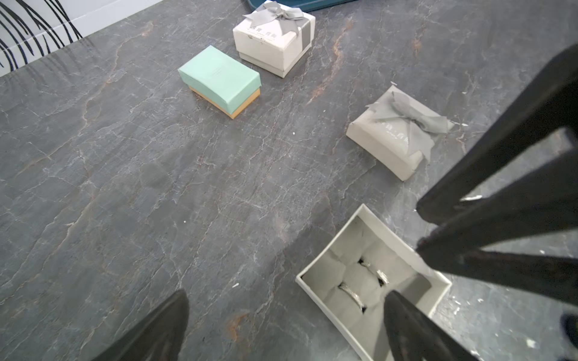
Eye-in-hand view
What would the coordinates of the grey bow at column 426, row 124 be in the camera's reference frame (x right, y down, z forward), in cm?
Answer: (13.5, -5.2, 19.7)
